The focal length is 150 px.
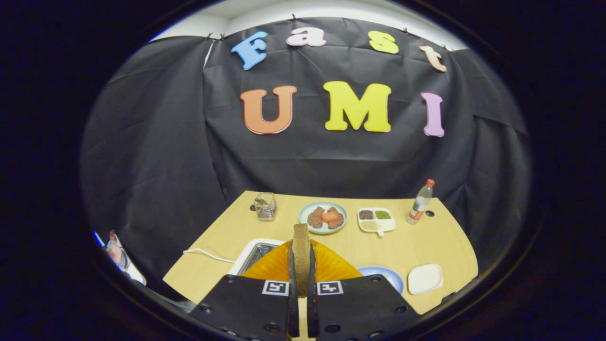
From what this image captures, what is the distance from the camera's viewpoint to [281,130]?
2.591 ft

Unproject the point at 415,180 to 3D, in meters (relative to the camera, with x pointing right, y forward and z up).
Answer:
(0.684, 0.788, -0.047)

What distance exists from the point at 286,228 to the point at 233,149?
61.0 centimetres

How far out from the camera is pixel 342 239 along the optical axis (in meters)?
0.49

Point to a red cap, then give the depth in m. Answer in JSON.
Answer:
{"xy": [431, 183], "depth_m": 0.433}

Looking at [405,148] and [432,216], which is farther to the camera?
[405,148]

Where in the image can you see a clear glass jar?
(265, 206)

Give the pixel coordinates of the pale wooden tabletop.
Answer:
(440, 246)

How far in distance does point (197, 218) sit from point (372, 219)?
3.211 feet

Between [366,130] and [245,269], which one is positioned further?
[366,130]

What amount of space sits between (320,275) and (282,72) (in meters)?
0.95

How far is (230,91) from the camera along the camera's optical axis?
27.90 inches

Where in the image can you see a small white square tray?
(425,278)

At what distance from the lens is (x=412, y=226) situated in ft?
1.64

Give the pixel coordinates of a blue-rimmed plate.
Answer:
(390,277)

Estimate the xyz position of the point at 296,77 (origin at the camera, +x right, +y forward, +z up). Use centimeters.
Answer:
(-5.9, 67.5, 60.6)

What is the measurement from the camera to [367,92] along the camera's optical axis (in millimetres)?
652

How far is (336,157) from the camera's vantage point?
2.642 feet

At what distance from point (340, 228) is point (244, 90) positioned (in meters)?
0.96

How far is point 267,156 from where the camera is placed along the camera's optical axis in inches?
33.15

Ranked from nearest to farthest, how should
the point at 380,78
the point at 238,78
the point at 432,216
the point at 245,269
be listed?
the point at 245,269
the point at 432,216
the point at 380,78
the point at 238,78

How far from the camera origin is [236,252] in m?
0.41
